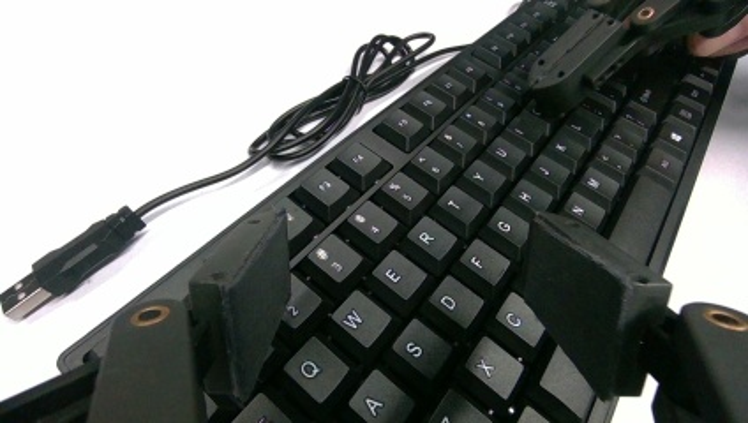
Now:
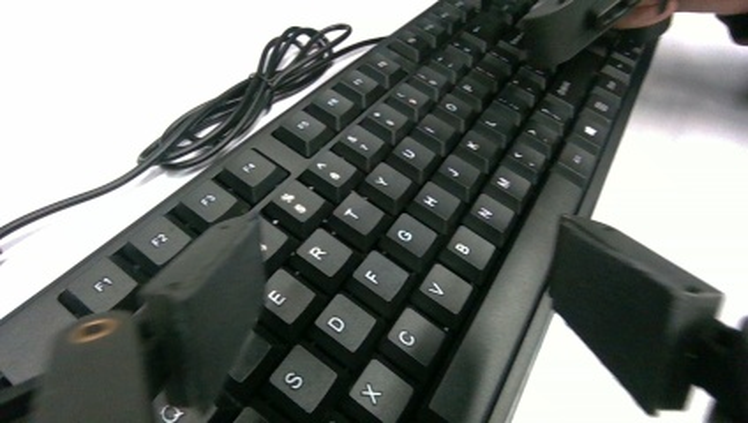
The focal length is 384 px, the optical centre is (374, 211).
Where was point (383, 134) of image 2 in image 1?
[476, 134]
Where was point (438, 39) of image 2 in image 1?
[518, 47]
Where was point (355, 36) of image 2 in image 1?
[438, 43]
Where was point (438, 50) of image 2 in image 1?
[519, 57]
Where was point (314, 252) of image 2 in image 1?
[423, 238]
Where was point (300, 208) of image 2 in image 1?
[407, 197]
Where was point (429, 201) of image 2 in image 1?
[524, 197]
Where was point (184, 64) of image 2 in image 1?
[281, 67]
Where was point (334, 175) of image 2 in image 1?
[434, 169]
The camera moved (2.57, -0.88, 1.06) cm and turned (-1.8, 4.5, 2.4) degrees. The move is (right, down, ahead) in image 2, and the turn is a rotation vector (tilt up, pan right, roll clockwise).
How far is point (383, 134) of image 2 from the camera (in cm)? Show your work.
Match in image 1: (476, 134)
Lens distortion: small
With the camera's turn undone = (476, 134) rotated by (1.8, -4.5, -2.4) degrees = (441, 119)
Disparity in x = 441 - 383 = 58 px
Pixels from centre = 441 - 374 = 67 px
Depth = (focal length * move right - pixels from centre * move ahead) / disparity = (384 * 2.57 - 67 * 1.06) / 58 = (986.88 - 71.02) / 58 = 915.86 / 58 = 15.8 cm
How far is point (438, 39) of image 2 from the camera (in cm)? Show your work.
Match in image 1: (518, 47)
Lens distortion: small
With the camera's turn undone = (518, 47) rotated by (1.8, -4.5, -2.4) degrees = (479, 32)
Disparity in x = 479 - 438 = 41 px
Pixels from centre = 479 - 374 = 105 px
Depth = (focal length * move right - pixels from centre * move ahead) / disparity = (384 * 2.57 - 105 * 1.06) / 41 = (986.88 - 111.3) / 41 = 875.58 / 41 = 21.4 cm
